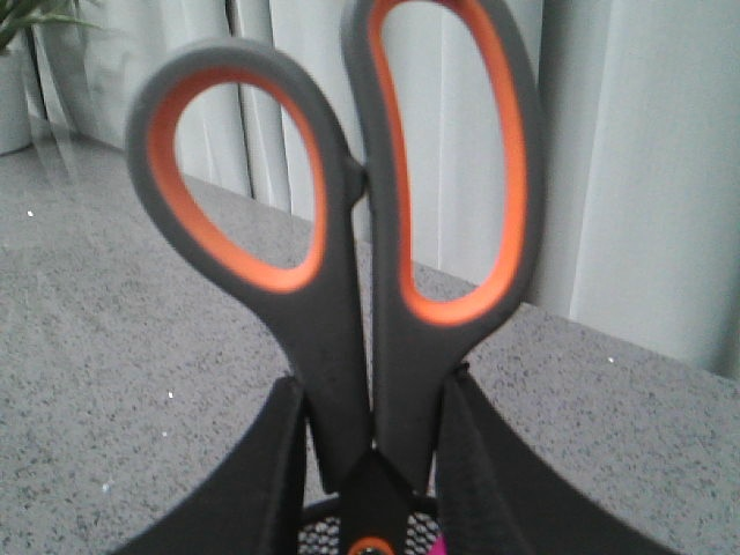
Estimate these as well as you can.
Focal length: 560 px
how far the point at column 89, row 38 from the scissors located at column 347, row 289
Best guess: 84.5 cm.

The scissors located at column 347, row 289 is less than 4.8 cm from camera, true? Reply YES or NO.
NO

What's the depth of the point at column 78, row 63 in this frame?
84.0 cm, roughly.

